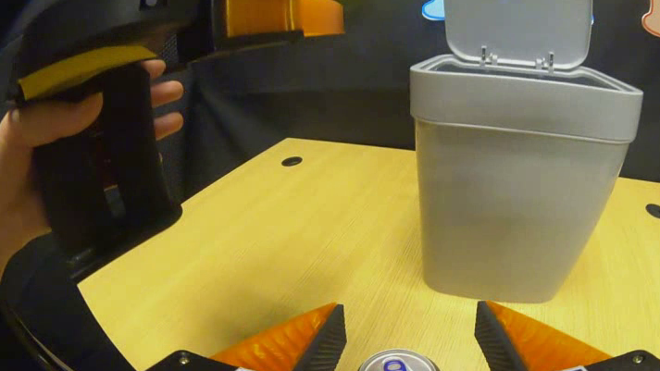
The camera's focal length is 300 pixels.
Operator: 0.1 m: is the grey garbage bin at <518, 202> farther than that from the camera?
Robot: yep
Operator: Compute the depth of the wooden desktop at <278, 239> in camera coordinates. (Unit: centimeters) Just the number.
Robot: 50.1
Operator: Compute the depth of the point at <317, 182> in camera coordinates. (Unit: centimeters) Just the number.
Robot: 64.5
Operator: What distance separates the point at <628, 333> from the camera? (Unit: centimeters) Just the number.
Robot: 17.2
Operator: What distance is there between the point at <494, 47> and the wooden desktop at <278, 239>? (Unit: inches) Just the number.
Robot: 18.6
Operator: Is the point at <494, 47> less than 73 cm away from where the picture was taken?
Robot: yep
